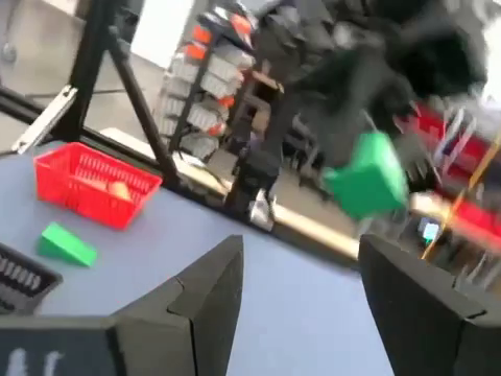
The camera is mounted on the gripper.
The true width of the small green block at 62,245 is 3 centimeters.
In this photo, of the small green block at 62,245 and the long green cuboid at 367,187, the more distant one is the small green block.
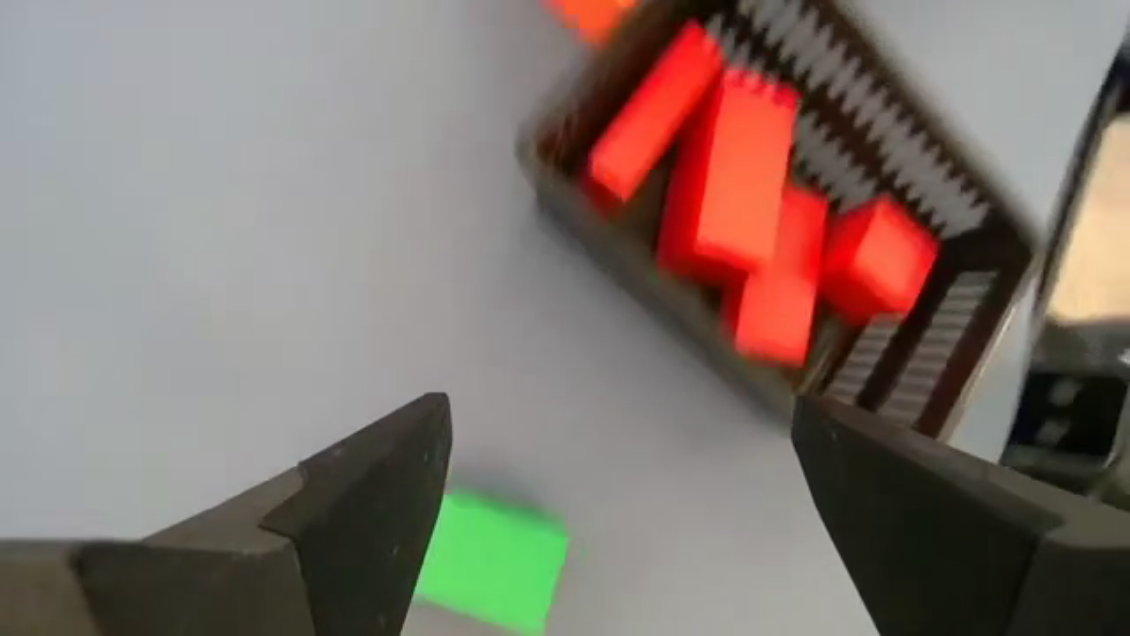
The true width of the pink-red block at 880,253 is 4 centimeters.
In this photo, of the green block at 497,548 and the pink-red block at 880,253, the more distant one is the pink-red block.
